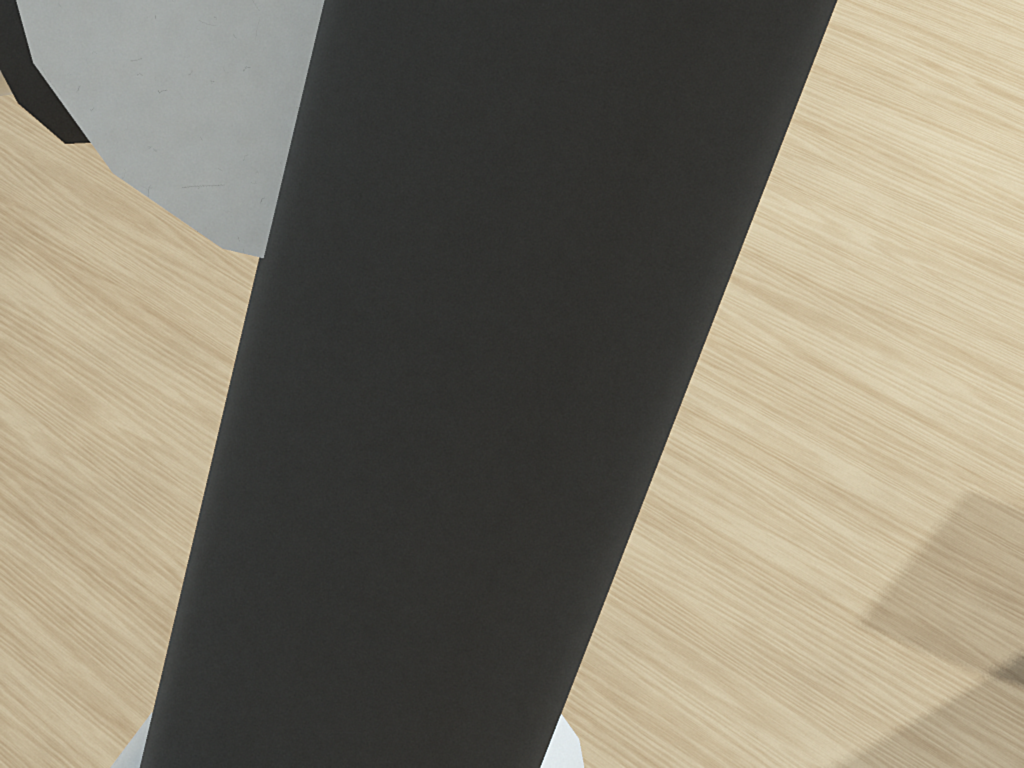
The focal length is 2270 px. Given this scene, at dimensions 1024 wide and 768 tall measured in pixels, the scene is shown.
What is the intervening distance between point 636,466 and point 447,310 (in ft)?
0.17

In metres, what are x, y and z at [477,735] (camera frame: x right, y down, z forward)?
(-0.006, 0.063, 0.408)

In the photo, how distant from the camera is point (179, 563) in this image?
2.758ft

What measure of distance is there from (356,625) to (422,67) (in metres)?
0.10

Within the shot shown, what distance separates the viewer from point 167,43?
1.213 ft

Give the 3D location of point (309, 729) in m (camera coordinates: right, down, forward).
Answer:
(-0.036, 0.062, 0.404)

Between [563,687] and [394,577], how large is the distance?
5.4 cm

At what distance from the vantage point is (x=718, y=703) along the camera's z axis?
788 millimetres

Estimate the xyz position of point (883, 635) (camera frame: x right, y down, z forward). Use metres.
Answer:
(0.135, 0.091, 0.824)

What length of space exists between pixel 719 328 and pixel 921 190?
17.9cm

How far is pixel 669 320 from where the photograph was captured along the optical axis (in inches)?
14.10

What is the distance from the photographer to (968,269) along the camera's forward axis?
105.6cm

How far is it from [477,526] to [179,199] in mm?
75

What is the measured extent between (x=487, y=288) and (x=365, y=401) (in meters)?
0.03

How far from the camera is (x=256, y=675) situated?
0.40 m

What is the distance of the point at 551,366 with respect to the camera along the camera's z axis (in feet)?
1.16

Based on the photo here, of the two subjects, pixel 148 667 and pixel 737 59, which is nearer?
pixel 737 59

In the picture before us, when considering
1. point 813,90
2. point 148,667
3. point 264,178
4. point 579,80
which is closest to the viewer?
point 579,80

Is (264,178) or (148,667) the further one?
(148,667)

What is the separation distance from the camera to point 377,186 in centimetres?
34.4

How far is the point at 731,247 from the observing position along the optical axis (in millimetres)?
361

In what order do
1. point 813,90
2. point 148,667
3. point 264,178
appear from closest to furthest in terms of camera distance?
point 264,178 < point 148,667 < point 813,90

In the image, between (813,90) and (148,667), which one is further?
(813,90)
